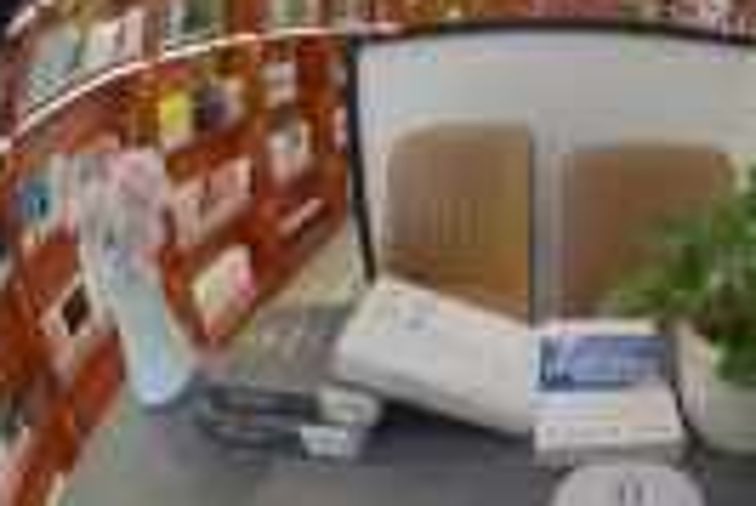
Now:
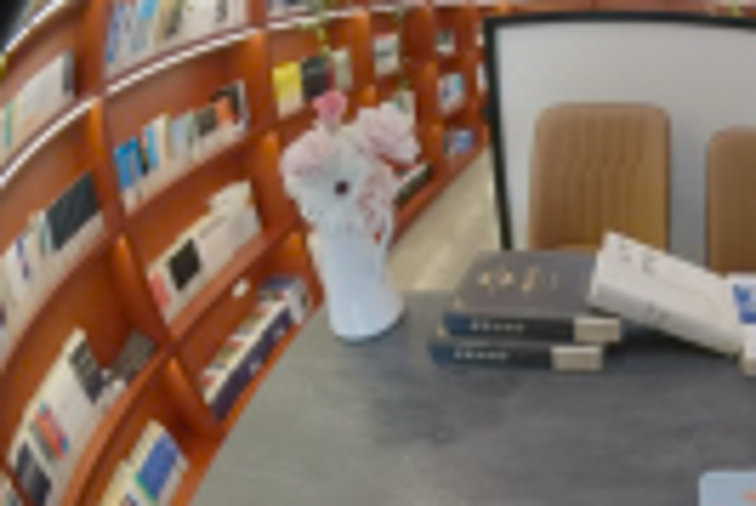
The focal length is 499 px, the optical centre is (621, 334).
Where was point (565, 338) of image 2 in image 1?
[314, 416]
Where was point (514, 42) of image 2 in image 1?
[375, 63]
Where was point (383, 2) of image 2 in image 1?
[279, 29]
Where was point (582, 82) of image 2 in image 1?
[443, 103]
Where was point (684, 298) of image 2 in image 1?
[458, 361]
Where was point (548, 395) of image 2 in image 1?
[295, 487]
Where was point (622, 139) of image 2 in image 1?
[480, 163]
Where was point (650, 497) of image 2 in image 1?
out of view
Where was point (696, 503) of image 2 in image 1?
out of view
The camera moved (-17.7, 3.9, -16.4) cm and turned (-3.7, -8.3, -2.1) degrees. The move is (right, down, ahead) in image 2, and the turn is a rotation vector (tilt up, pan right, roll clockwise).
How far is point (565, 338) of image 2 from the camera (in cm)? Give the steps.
Match in image 1: (314, 416)
Lens distortion: too large to triangulate
Depth by eye ≈ 64.0 cm
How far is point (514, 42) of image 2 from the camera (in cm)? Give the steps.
Match in image 1: (375, 63)
Lens distortion: too large to triangulate
Depth by eye ≈ 133.6 cm
